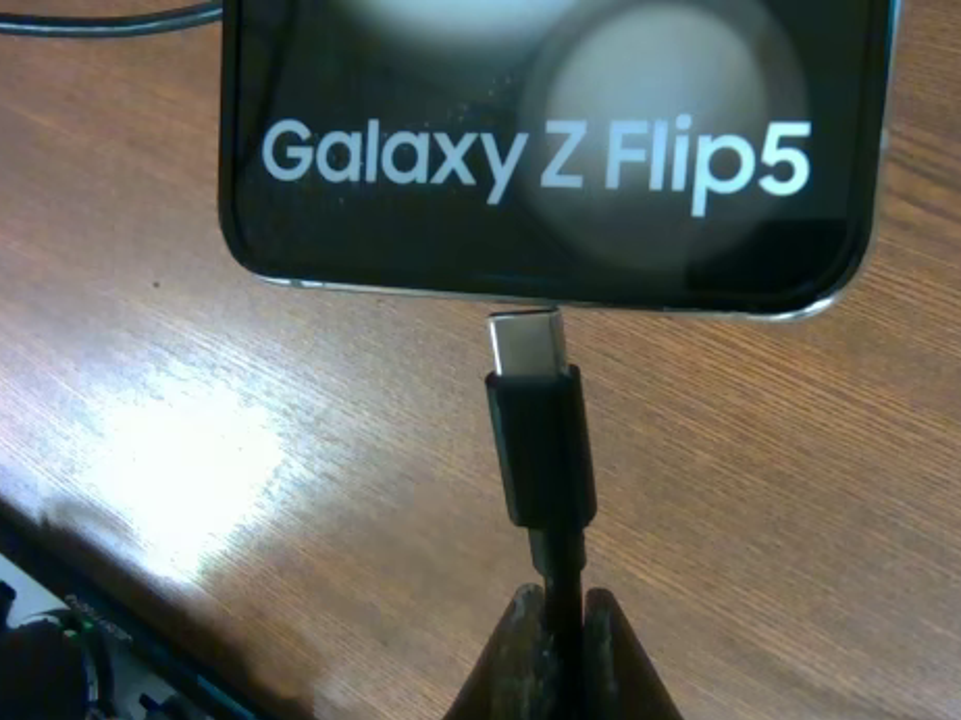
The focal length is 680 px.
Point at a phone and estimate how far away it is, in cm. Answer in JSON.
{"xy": [573, 152], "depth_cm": 6.6}
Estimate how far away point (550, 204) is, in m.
0.068
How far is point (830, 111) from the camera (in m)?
0.060
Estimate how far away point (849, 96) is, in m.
0.060
